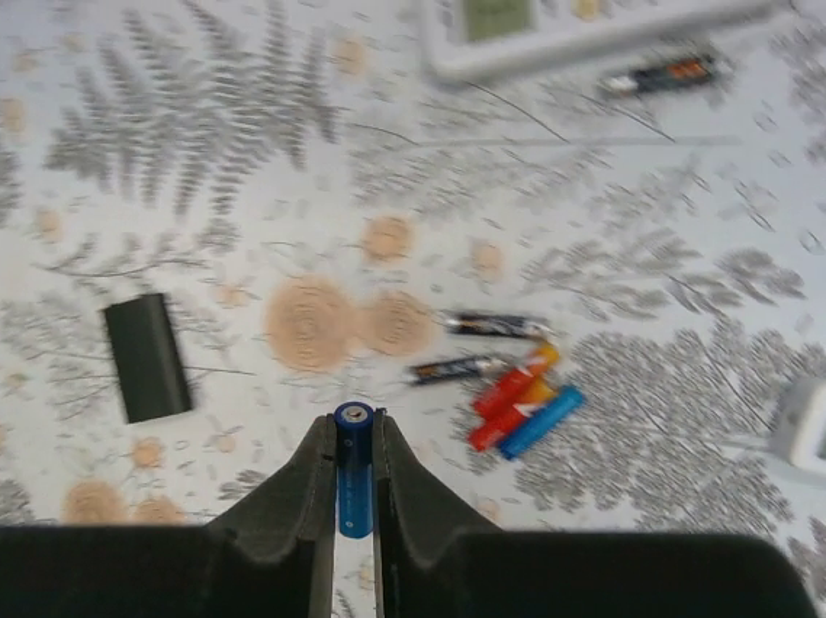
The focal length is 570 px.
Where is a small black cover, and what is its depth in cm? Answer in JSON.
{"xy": [150, 370], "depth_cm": 29.0}
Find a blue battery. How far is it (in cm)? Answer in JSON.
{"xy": [353, 417], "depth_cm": 13.6}
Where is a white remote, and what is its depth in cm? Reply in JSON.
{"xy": [472, 36], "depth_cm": 21.5}
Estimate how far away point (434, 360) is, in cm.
26.1
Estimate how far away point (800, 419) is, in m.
0.214
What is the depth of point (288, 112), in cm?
25.8
